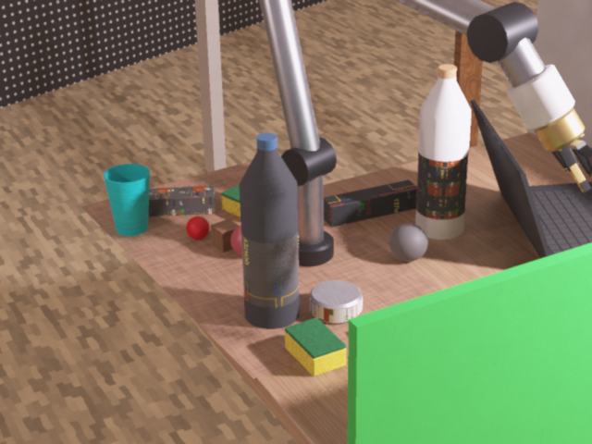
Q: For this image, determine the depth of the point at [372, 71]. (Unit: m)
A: About 5.09 metres.
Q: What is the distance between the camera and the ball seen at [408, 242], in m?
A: Looks like 1.91 metres.
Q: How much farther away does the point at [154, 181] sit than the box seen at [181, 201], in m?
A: About 1.99 metres further away.
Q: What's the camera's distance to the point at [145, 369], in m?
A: About 3.06 metres from the camera.
